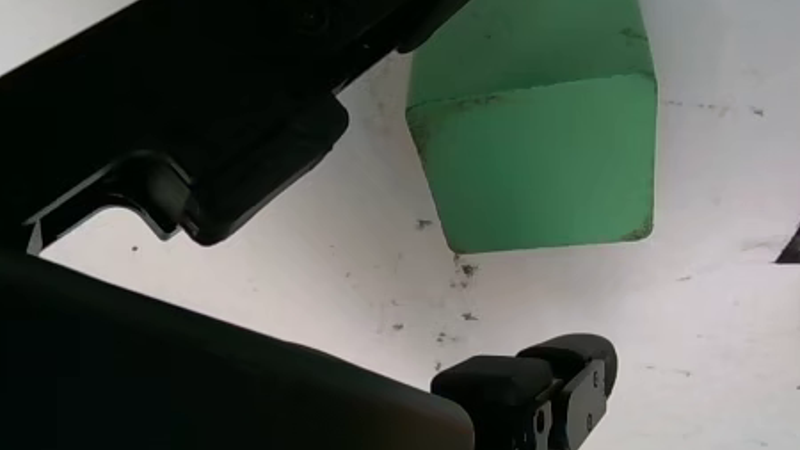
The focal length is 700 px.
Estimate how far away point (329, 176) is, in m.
0.22
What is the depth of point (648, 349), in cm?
27.6
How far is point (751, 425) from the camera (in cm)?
31.5
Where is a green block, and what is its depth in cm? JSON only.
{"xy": [541, 102], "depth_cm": 12.8}
